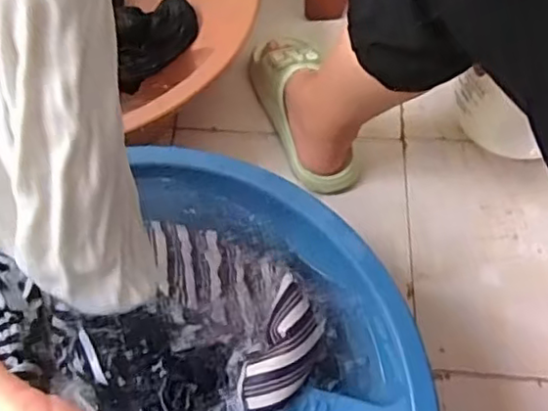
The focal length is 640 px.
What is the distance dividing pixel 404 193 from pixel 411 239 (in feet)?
0.20

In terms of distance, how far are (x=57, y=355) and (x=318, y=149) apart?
0.35 metres

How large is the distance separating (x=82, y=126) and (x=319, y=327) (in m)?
0.32

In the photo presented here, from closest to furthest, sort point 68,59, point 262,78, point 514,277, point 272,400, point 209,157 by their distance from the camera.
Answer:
point 68,59 < point 272,400 < point 209,157 < point 514,277 < point 262,78

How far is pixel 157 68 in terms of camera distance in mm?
725

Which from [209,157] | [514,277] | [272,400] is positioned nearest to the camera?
[272,400]

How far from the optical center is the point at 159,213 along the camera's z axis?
64.0 centimetres

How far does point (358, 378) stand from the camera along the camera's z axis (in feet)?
1.82

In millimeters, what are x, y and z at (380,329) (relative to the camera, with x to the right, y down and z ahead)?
(92, 107, 566)

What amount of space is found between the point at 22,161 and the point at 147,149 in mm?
272

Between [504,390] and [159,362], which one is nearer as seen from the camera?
[159,362]

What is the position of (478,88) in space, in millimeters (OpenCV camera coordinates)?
(240, -139, 763)

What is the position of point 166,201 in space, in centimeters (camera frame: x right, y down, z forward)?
(-10.9, -0.5, 63.8)

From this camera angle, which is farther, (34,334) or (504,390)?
(504,390)

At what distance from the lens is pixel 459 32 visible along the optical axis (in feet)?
1.60

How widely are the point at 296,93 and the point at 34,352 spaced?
408 mm

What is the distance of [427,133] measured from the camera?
851 mm

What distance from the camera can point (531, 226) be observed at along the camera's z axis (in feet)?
2.55

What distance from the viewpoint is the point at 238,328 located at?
57.9 centimetres

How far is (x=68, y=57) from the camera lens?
0.30 meters

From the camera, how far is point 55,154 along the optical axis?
1.152 feet

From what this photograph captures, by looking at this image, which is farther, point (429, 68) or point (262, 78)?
point (262, 78)

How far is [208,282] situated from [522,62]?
32.8cm
